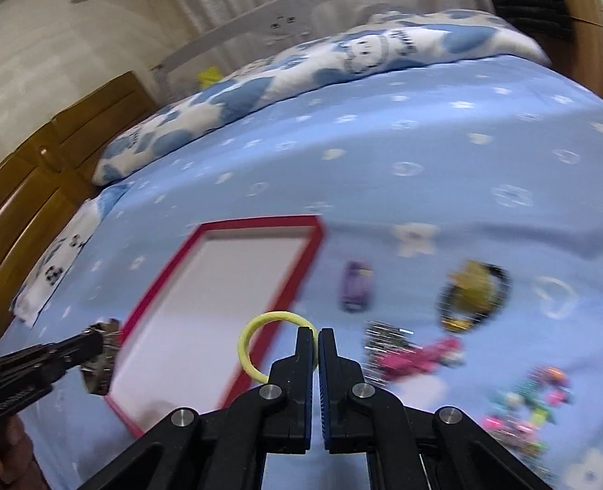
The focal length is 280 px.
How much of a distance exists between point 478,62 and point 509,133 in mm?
546

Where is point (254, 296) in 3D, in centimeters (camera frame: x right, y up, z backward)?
(-5.1, -5.5, -29.8)

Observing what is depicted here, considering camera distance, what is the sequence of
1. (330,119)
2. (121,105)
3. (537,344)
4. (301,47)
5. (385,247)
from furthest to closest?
(121,105) > (301,47) > (330,119) > (385,247) > (537,344)

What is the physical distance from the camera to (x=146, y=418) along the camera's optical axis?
223 mm

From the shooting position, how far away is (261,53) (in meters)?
1.35

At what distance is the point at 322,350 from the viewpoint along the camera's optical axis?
0.10m

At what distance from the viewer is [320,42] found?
3.226ft

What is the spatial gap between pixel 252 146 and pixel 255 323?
0.60m

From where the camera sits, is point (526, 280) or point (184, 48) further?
point (184, 48)

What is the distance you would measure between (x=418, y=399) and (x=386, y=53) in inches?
37.68

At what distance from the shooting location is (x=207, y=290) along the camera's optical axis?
33.8 cm

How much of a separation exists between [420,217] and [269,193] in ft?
0.82

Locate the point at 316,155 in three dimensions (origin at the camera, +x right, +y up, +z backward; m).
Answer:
(0.026, 0.159, -0.487)

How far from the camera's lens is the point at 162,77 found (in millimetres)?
1525

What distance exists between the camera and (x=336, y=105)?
2.172 feet

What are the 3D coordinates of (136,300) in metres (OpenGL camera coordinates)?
(-0.268, -0.085, -0.399)

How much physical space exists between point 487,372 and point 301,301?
17.8 cm

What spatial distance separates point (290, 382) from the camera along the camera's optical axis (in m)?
0.09

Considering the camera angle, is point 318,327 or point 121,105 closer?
point 318,327

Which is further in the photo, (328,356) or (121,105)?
(121,105)

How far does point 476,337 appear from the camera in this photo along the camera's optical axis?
171 mm

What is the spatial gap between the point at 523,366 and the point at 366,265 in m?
0.17

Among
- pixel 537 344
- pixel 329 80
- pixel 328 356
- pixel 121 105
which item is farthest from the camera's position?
pixel 121 105
